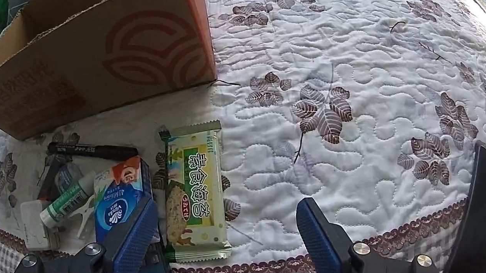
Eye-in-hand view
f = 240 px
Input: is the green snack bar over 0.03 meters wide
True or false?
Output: true
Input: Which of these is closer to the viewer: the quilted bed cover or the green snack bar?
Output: the green snack bar
